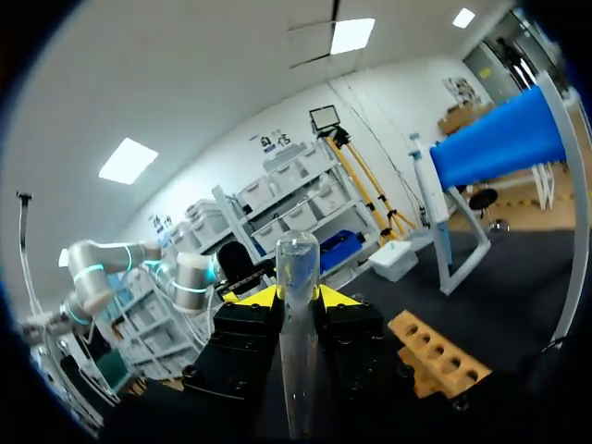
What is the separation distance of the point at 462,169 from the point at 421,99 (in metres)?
3.451

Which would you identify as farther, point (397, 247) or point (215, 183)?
point (215, 183)

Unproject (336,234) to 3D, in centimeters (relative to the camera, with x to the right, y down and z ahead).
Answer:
(42.9, 21.8, 227.3)

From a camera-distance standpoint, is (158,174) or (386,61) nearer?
(158,174)

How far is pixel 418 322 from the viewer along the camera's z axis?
19.2 centimetres

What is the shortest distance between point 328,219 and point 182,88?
74.33 inches

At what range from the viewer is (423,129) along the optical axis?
2.365m

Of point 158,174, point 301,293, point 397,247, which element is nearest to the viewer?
point 301,293

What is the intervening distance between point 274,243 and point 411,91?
3238 millimetres

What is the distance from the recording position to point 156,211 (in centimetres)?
239.0

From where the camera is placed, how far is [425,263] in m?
0.438

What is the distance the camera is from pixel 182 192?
2.392m

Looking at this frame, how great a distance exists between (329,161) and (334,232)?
0.897 m

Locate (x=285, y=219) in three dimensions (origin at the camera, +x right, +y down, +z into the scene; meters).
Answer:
(-0.129, 0.033, 1.735)

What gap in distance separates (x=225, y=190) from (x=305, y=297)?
2501mm

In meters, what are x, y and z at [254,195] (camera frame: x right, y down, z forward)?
(-0.430, -0.194, 1.823)

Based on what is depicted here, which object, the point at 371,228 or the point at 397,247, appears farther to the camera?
the point at 371,228

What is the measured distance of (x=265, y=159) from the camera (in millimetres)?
2382

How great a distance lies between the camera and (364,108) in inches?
94.11

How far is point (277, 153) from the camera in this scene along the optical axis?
93.59 inches

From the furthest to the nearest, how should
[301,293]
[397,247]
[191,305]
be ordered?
[397,247]
[191,305]
[301,293]

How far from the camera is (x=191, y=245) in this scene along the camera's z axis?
72.14 inches

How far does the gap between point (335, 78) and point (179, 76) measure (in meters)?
2.238
